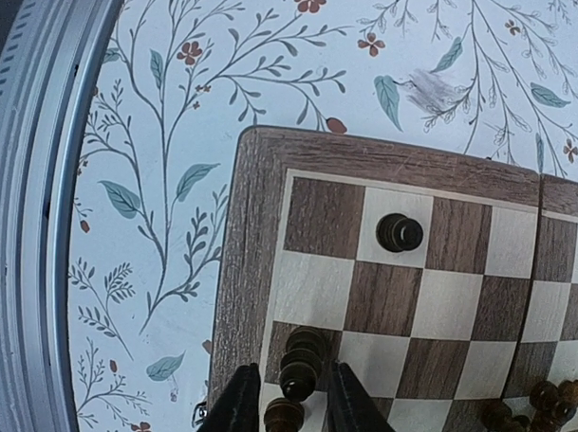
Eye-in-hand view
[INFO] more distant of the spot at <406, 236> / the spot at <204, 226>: spot at <204, 226>
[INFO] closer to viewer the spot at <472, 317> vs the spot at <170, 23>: spot at <472, 317>
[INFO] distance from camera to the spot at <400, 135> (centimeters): 15.5
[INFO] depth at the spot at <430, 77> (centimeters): 15.4
